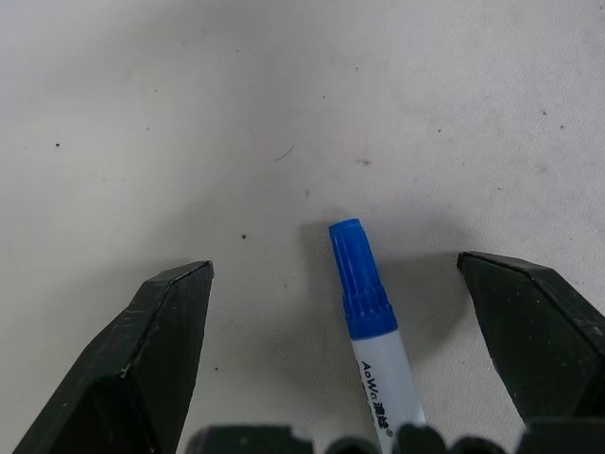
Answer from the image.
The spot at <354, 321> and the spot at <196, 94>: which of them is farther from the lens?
the spot at <196, 94>

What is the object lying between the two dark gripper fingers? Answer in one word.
Marker

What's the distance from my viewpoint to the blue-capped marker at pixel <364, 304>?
0.096 m

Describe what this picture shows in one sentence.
A white marker with a blue cap lies on a pale, speckled surface between the two black fingers of a gripper.

